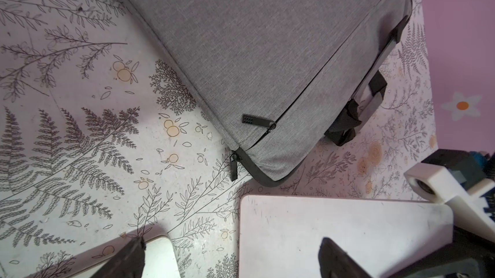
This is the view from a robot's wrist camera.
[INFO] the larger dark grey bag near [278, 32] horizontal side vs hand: Right.
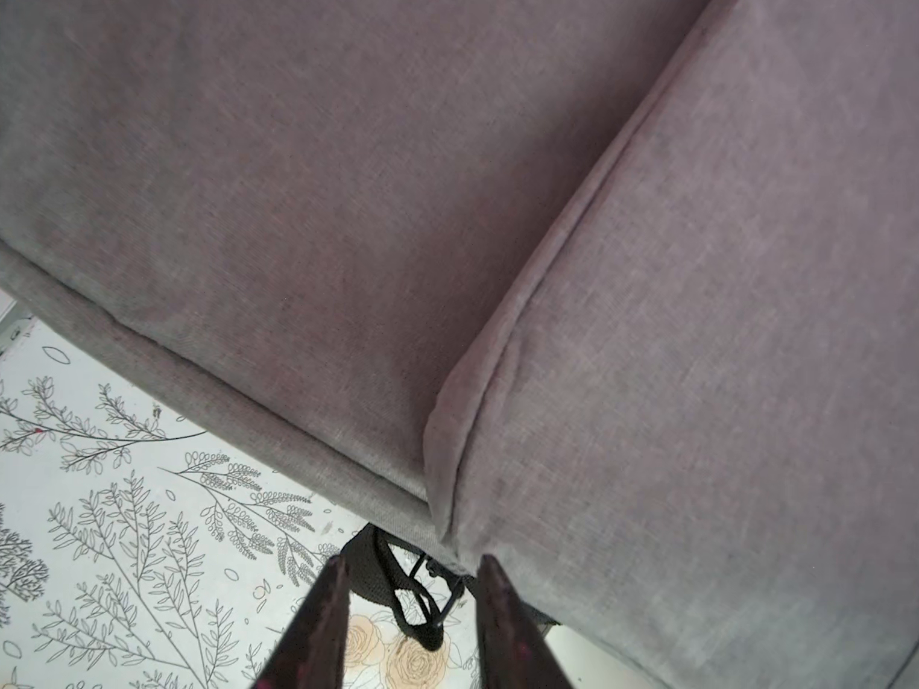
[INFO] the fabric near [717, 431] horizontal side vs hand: Right.
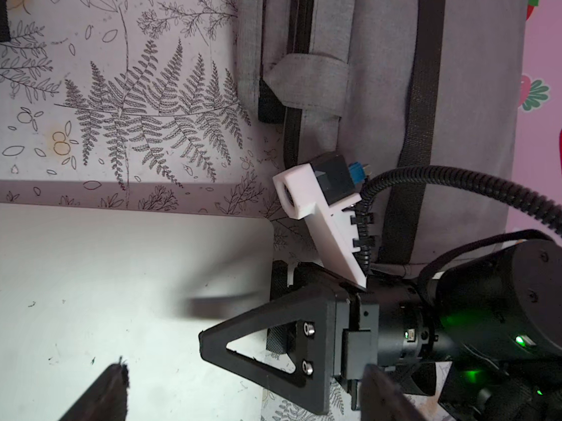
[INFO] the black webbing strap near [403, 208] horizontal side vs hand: Right.
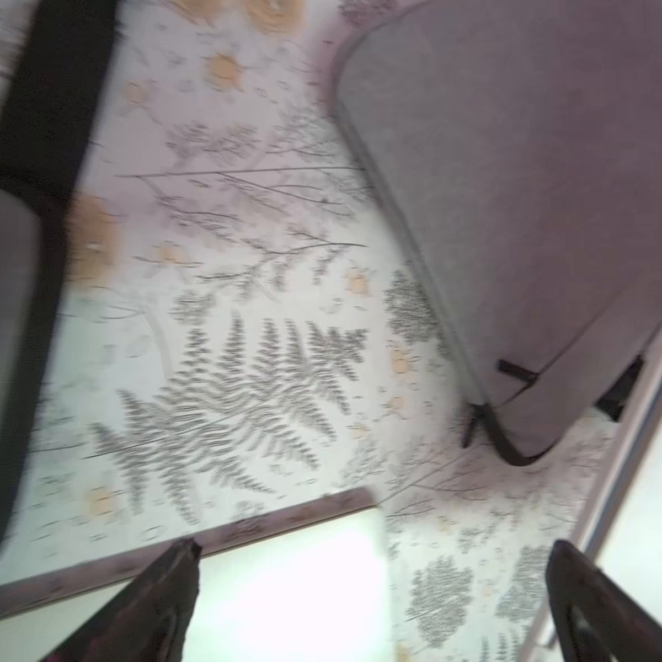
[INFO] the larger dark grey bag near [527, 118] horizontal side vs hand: Right.
